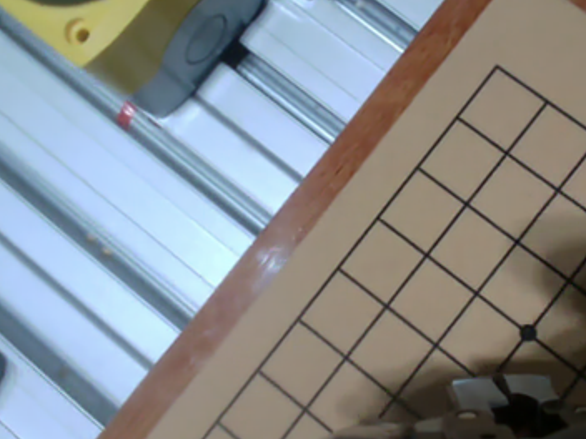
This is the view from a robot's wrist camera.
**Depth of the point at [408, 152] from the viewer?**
Maybe 27.7 cm.

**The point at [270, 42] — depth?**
Maybe 29.6 cm.

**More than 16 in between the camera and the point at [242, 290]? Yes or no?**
No.

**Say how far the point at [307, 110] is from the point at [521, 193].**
Estimated: 8.7 cm.

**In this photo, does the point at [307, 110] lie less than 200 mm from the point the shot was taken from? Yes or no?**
No.

